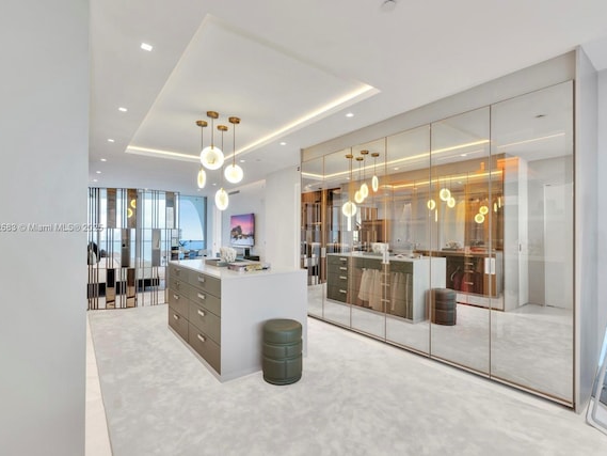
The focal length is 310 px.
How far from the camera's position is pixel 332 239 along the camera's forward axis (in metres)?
5.34

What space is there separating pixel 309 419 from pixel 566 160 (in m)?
2.97

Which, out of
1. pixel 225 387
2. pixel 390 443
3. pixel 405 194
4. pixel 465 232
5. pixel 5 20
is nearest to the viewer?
pixel 5 20

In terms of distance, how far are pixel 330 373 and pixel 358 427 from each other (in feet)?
2.91

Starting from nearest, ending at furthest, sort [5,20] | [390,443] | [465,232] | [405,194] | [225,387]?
[5,20], [390,443], [225,387], [465,232], [405,194]

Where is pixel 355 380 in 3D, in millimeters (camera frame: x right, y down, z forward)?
(505, 1469, 2940)

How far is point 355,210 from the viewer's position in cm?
482

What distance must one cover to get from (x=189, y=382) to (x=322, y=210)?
11.3 feet

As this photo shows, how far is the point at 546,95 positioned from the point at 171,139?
17.2 ft

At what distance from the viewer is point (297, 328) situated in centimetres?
298

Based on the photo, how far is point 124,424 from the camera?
7.51 ft

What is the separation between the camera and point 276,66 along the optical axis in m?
2.99

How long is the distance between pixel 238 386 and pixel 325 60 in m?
3.05

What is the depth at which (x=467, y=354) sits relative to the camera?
3267mm

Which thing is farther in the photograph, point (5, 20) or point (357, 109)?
point (357, 109)

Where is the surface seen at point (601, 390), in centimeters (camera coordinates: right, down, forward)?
(224, 122, 226)

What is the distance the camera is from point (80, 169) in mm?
1449

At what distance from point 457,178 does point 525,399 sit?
220cm

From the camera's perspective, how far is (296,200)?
21.2 ft

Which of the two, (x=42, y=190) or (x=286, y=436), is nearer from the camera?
(x=42, y=190)

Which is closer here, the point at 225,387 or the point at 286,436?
the point at 286,436

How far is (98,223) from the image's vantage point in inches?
252

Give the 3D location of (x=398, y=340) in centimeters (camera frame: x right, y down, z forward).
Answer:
(124, 146, 396)
